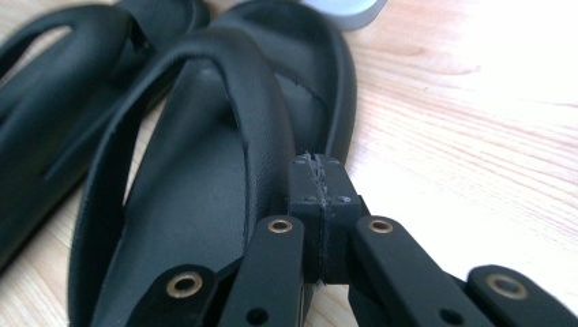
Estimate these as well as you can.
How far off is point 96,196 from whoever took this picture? 0.153m
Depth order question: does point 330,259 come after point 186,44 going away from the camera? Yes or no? no
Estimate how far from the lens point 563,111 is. 0.149m
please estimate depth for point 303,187 0.086m
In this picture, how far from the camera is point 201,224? 0.160m
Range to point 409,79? 0.175m
